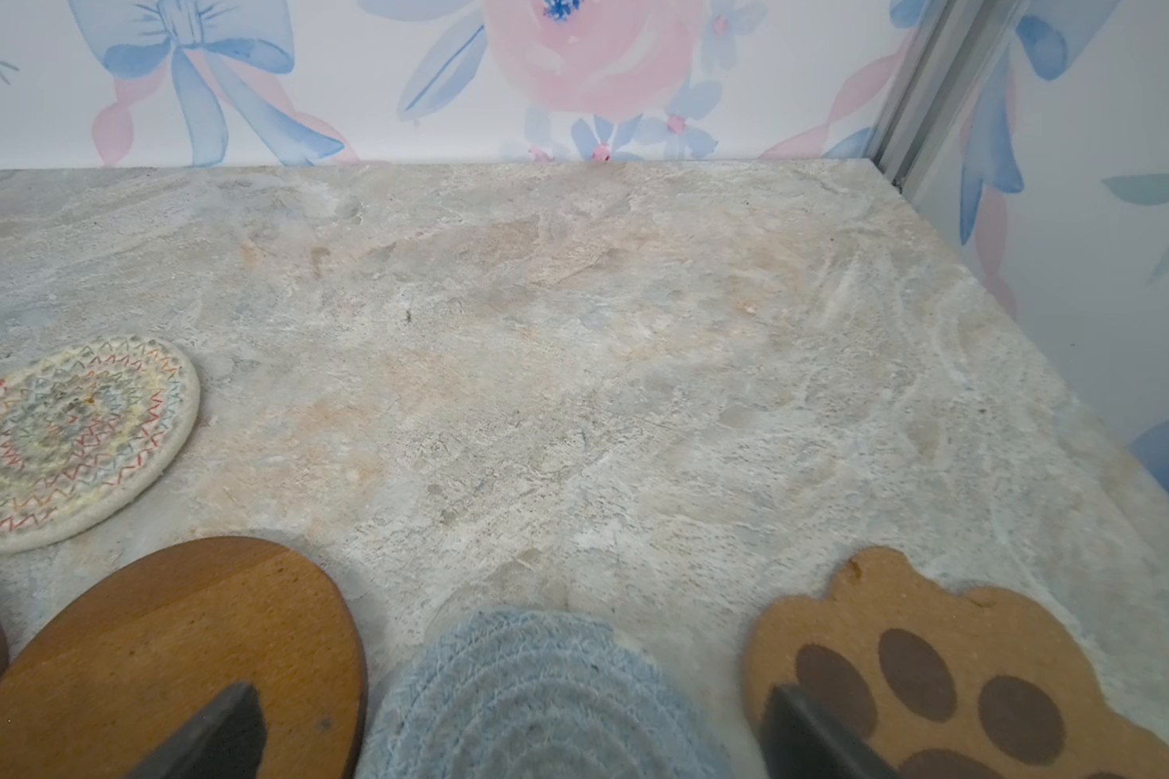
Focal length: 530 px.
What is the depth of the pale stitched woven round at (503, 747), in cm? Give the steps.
Real size ≈ 9.9 cm
Edges: (364, 747), (712, 747)
Apparent size = 712 − 364 = 348 px
Depth = focal length × real size ÷ apparent size = 530 × 9.9 ÷ 348 = 15.1 cm
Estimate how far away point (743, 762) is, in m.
0.151
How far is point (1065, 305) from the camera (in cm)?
29.7
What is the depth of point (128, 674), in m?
0.159
